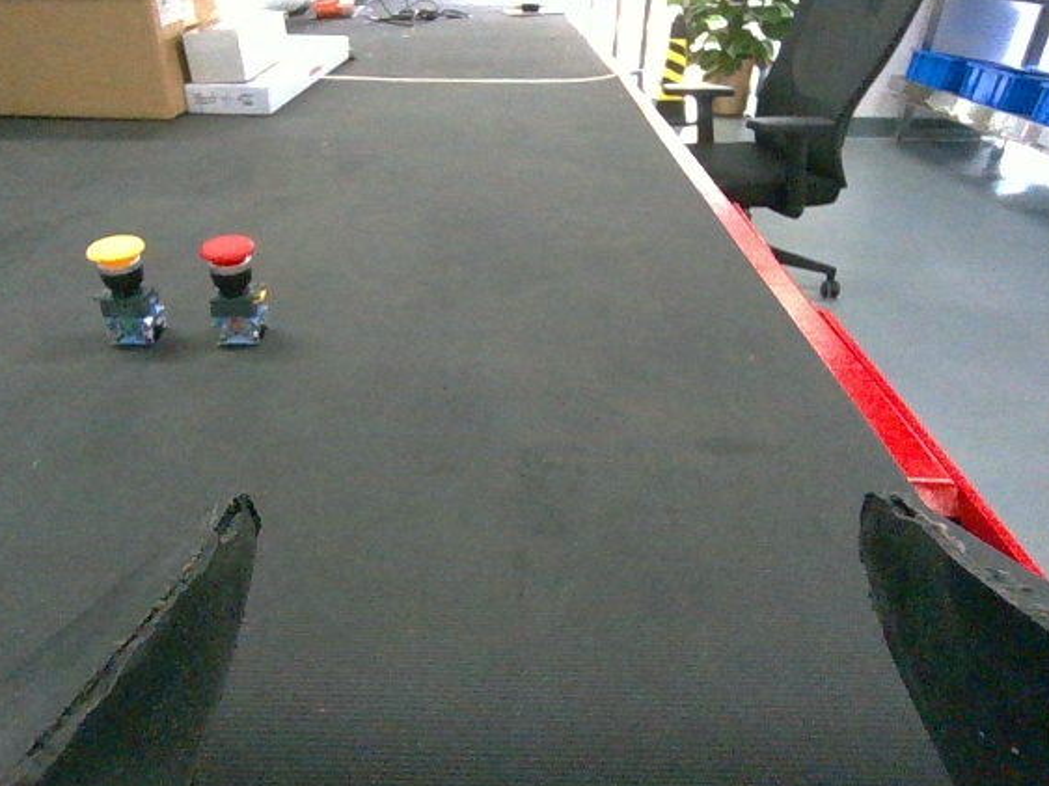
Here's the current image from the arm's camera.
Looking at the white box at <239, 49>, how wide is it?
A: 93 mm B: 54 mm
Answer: A
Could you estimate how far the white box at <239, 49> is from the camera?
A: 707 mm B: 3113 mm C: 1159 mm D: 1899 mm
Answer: C
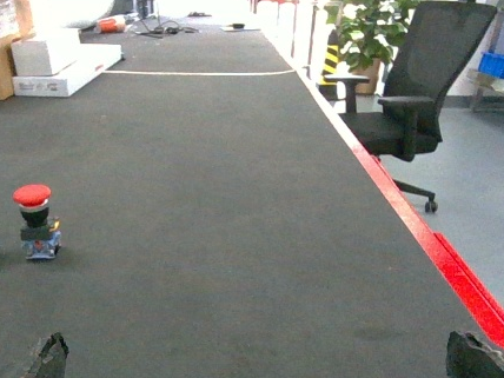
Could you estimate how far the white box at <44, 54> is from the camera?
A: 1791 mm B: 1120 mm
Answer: B
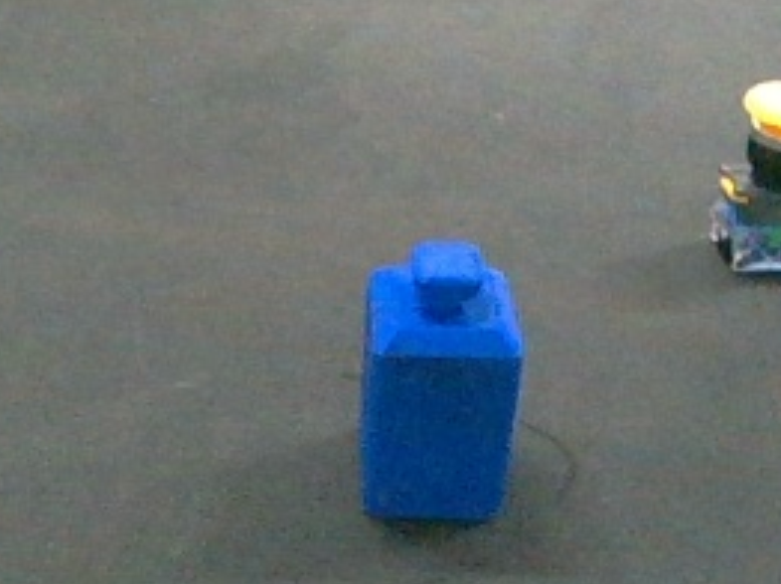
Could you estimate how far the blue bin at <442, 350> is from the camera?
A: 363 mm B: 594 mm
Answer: A
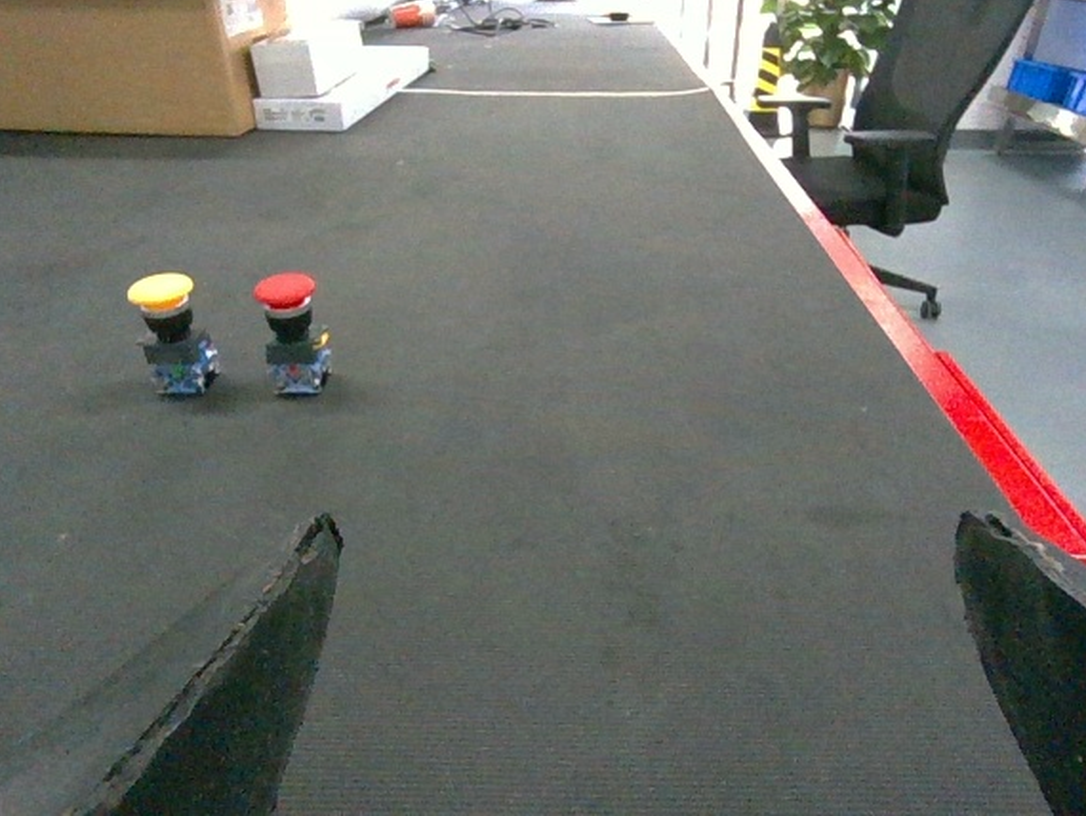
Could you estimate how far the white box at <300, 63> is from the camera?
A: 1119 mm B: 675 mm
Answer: A
